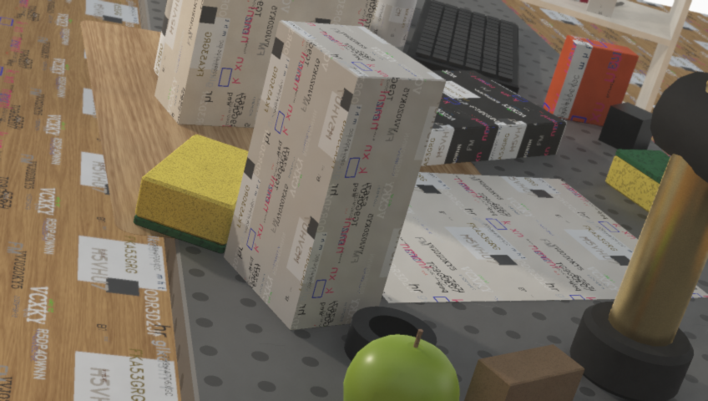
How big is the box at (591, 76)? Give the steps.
Real size ≈ 8.8 cm
Edge pixels: (577, 121), (603, 43)
Apparent size = √((603 − 577)² + (121 − 43)²) = 82 px
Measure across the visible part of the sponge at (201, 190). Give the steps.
Real size ≈ 6.3 cm
Edge pixels: (146, 173), (235, 202)
Apparent size = √((235 − 146)² + (202 − 173)²) = 94 px
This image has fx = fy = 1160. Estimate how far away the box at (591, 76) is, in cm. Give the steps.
Distance = focal length × real size ÷ apparent size = 1160 × 8.8 ÷ 82 = 124.5 cm
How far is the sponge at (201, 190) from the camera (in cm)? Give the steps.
Distance = focal length × real size ÷ apparent size = 1160 × 6.3 ÷ 94 = 77.7 cm
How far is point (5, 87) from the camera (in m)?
2.738
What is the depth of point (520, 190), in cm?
102.3
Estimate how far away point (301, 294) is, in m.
0.694
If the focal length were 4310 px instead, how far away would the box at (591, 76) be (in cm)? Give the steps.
Distance = focal length × real size ÷ apparent size = 4310 × 8.8 ÷ 82 = 462.5 cm
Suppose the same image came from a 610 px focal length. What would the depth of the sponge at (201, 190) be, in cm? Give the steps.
Distance = focal length × real size ÷ apparent size = 610 × 6.3 ÷ 94 = 40.9 cm
